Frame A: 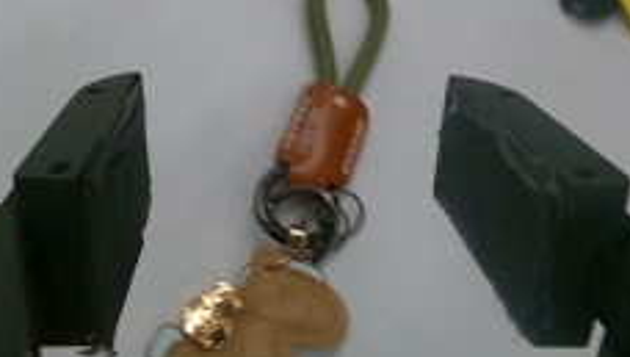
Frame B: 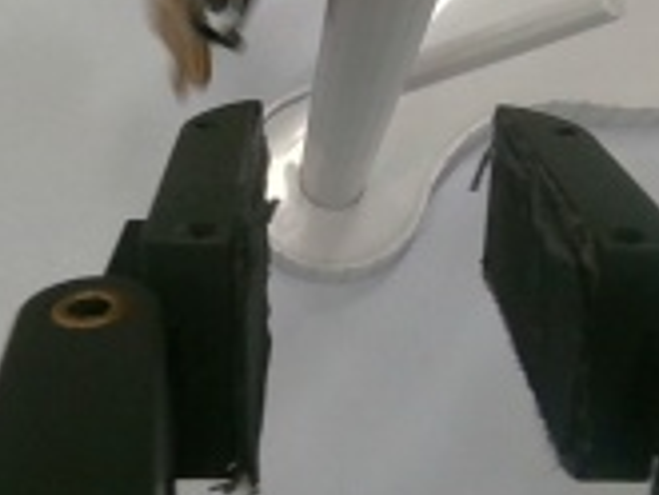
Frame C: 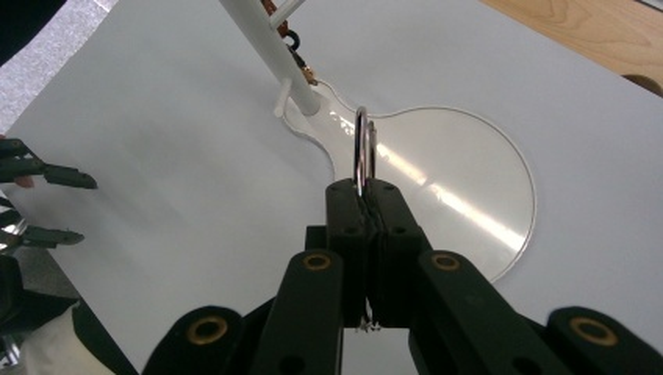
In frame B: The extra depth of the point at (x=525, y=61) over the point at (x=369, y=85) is 10.3 centimetres.
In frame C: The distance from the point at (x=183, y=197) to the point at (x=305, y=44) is 21.1 centimetres.
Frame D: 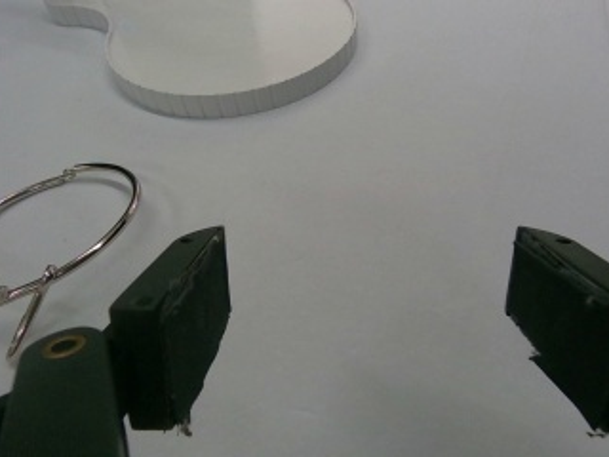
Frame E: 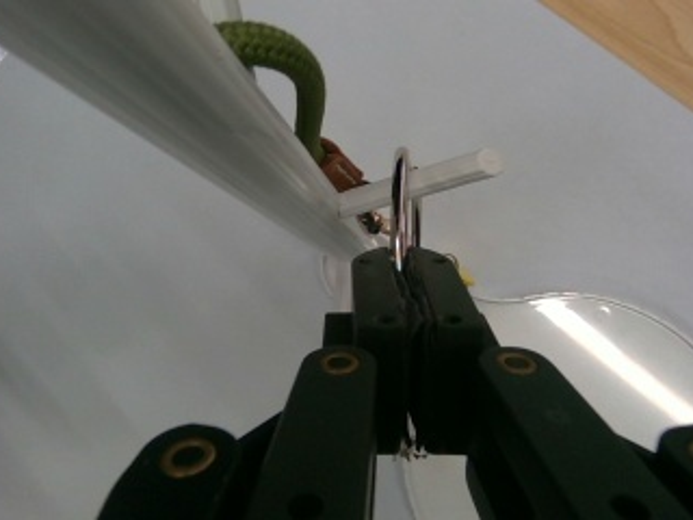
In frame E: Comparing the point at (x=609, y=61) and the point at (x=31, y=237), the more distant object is the point at (x=31, y=237).
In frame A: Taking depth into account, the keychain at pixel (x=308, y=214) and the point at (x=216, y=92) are 5.4 centimetres apart.
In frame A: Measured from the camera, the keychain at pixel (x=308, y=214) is 19.3 centimetres away.
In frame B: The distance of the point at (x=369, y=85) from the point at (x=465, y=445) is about 12.9 centimetres.
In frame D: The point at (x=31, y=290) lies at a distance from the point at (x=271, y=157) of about 11.9 centimetres.
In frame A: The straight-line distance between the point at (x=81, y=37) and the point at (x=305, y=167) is 9.3 centimetres.
